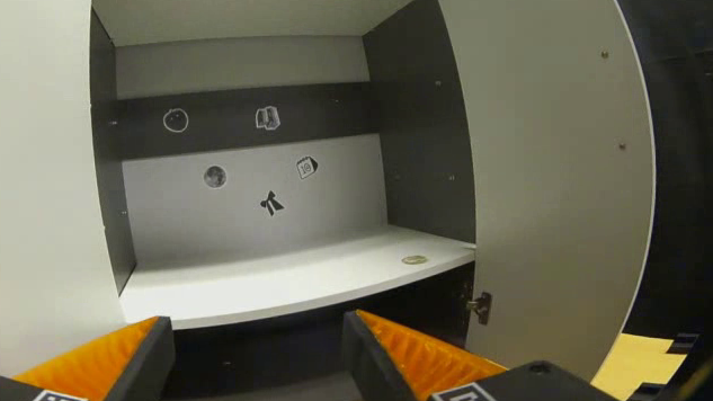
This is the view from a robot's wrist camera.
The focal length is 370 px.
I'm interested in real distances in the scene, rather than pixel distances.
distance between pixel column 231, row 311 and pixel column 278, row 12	498 mm.
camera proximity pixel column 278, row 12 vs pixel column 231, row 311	Pixel column 231, row 311.
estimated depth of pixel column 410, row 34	538 mm.
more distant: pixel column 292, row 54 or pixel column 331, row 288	Pixel column 292, row 54.
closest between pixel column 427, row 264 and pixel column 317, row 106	Pixel column 427, row 264.
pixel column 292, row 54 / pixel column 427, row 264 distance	489 mm.
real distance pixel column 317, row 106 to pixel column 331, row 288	405 mm.
